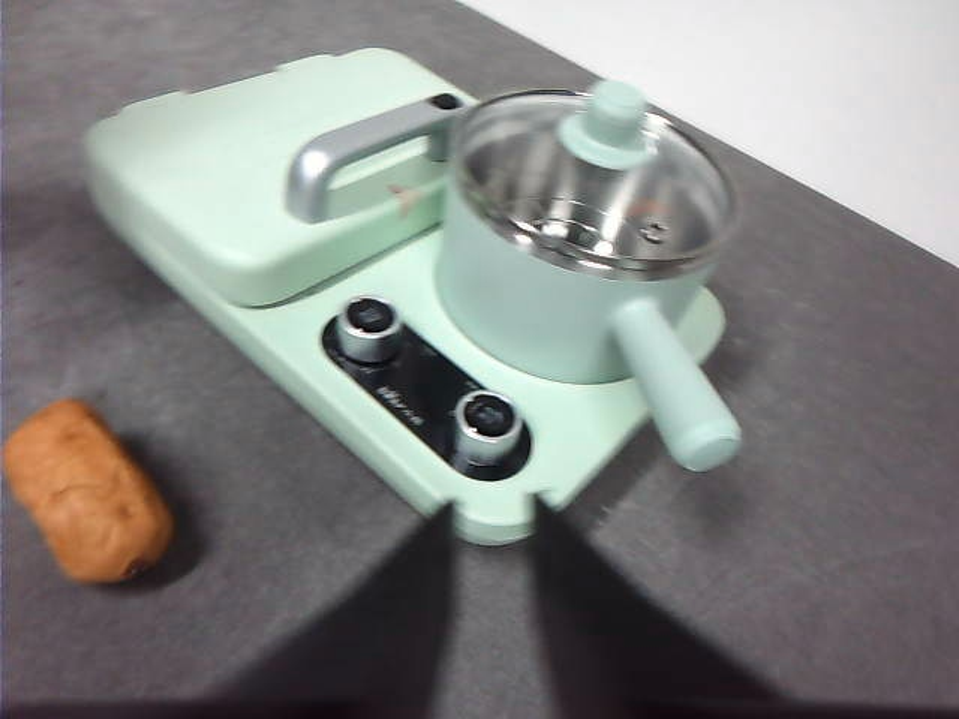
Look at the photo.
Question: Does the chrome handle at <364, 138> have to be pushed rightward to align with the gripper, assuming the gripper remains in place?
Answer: Yep

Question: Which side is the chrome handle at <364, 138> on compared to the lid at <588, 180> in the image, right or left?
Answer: left

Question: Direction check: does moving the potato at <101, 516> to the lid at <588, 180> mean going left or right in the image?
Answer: right

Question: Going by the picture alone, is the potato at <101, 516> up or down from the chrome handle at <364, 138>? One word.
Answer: down

